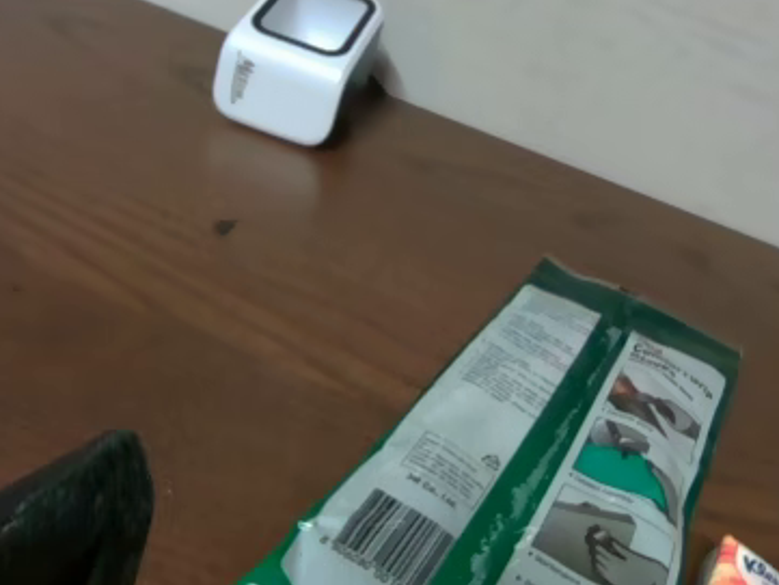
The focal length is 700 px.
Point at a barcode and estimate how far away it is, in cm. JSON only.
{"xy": [393, 540], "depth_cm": 25.3}
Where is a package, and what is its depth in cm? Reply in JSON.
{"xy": [508, 514], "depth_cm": 27.7}
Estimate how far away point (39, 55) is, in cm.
49.4
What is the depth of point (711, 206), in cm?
60.8
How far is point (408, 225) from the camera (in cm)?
46.0
